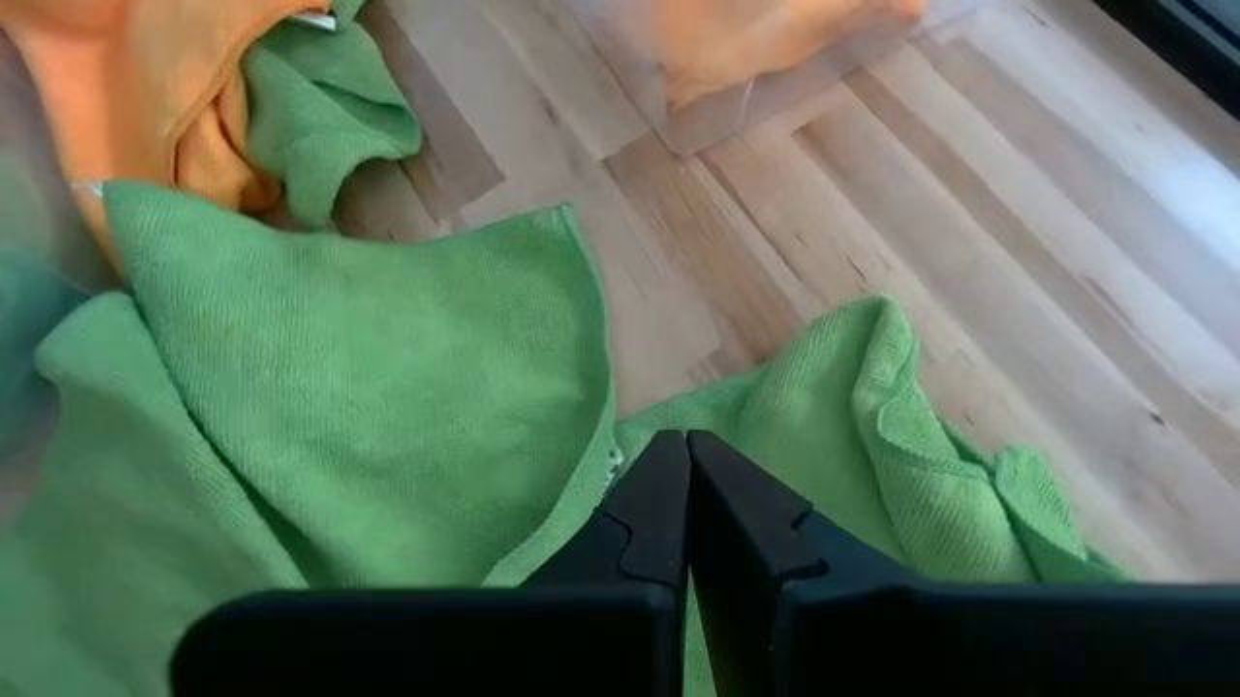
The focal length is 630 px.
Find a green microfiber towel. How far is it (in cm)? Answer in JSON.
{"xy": [334, 122], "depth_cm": 29.0}
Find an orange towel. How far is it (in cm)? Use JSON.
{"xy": [130, 59], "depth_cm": 32.0}
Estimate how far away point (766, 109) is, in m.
0.33
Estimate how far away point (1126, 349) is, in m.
0.28
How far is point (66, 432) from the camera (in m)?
0.23
